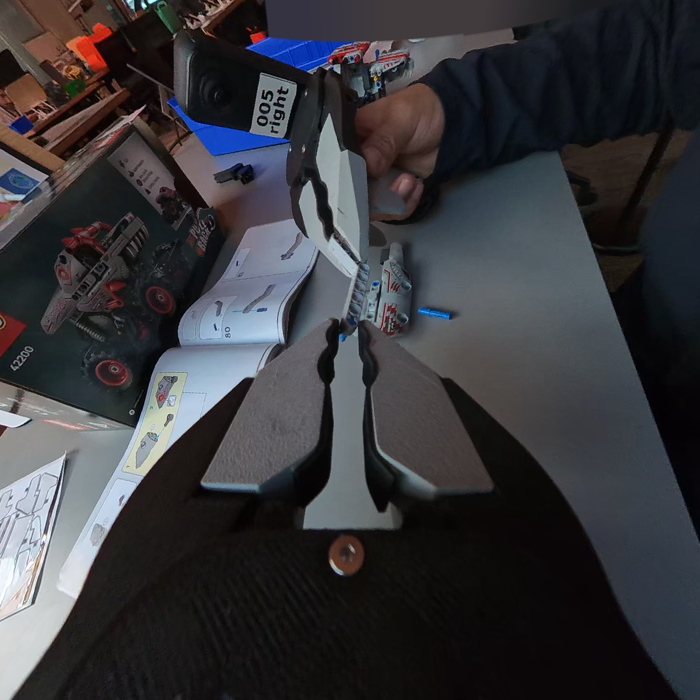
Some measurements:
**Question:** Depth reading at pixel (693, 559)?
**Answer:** 119 mm

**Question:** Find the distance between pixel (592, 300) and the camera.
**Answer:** 189 mm

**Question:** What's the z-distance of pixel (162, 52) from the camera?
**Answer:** 2839 mm

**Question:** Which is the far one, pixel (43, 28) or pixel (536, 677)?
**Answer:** Pixel (43, 28)

